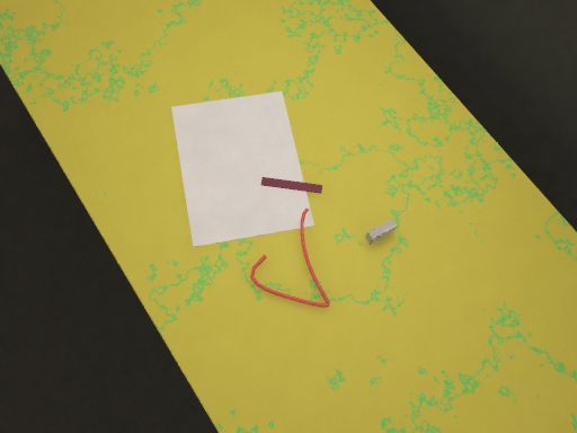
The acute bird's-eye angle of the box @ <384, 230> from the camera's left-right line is 29 deg.
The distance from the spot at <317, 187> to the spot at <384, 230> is 6.0 inches.
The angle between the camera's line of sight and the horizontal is 67 deg.
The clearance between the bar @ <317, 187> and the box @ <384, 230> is 4.6 inches.
